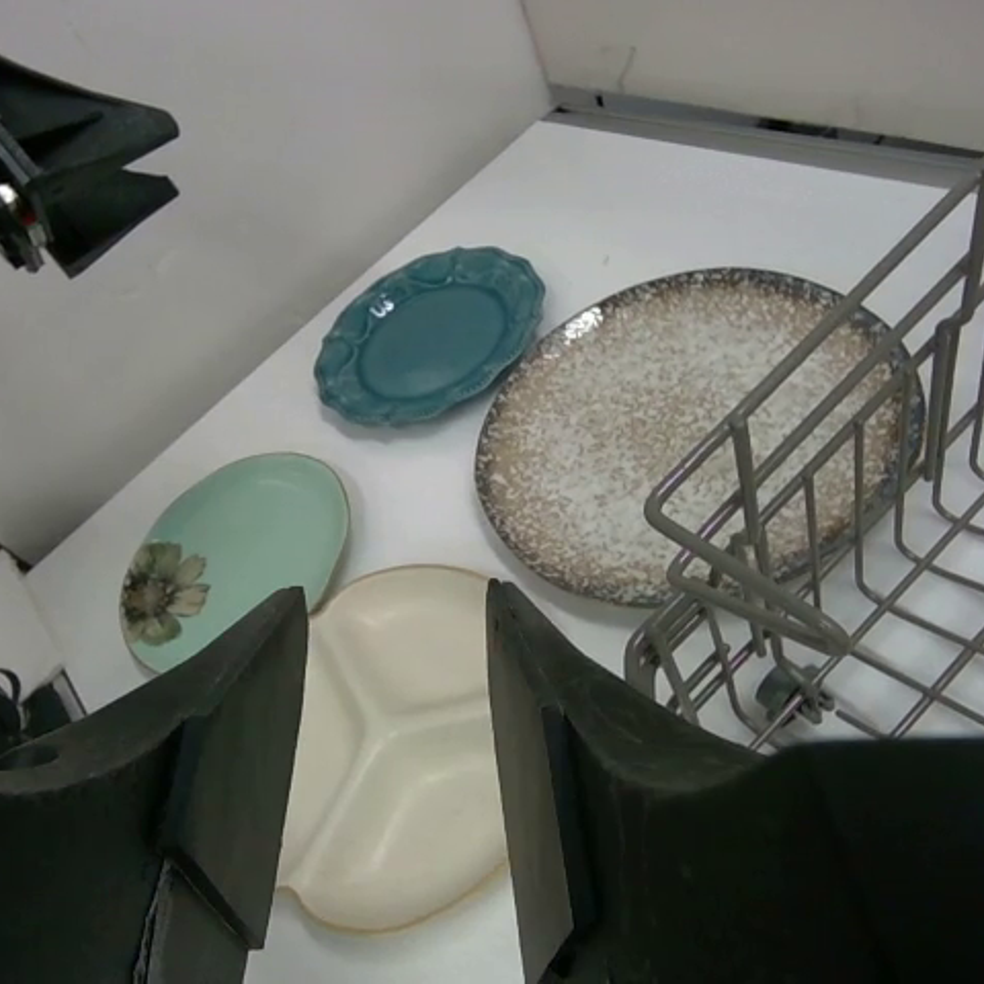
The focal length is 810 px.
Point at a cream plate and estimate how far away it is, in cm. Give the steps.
Pixel: (394, 808)
Opposite edges: (372, 575), (396, 927)
Span in pixels = √((396 − 372)² + (927 − 575)²) = 353 px
Actual span ≈ 20.4 cm
Depth = focal length × actual span / span in pixels = 810 × 20.4 / 353 = 46.8 cm
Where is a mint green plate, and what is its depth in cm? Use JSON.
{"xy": [259, 527], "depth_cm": 63.4}
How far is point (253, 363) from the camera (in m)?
0.828
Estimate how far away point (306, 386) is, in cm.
73.3
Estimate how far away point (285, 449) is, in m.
0.691
